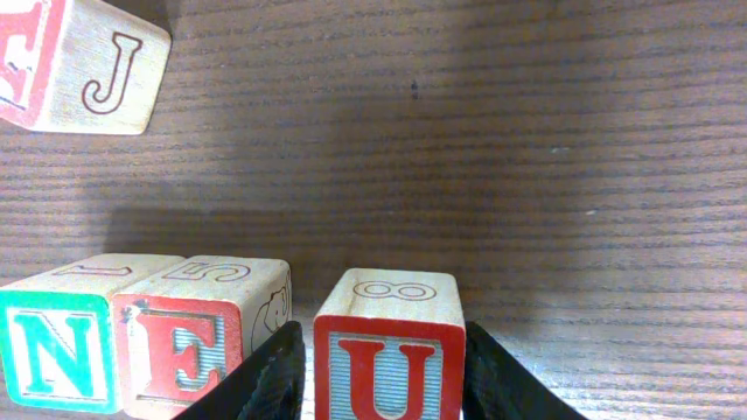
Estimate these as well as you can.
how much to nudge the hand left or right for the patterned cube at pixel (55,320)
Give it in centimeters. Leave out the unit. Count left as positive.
7.1

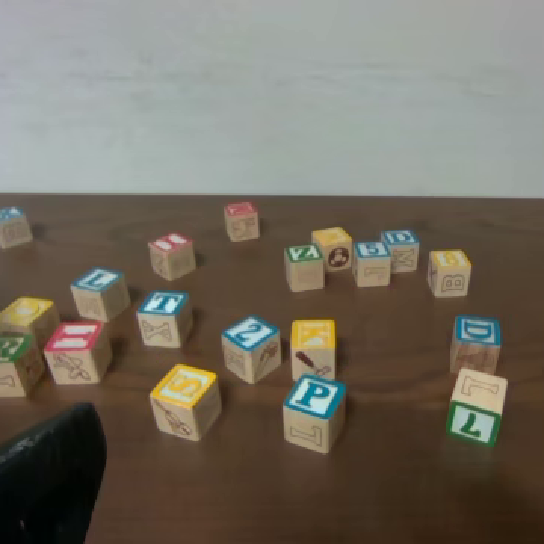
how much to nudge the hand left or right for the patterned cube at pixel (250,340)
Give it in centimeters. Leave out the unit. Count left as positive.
6.5

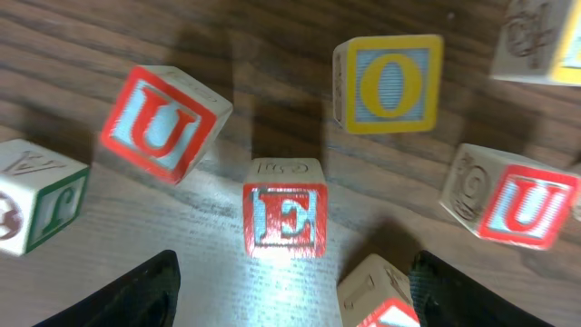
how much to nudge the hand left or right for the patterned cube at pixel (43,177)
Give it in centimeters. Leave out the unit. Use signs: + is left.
9.3

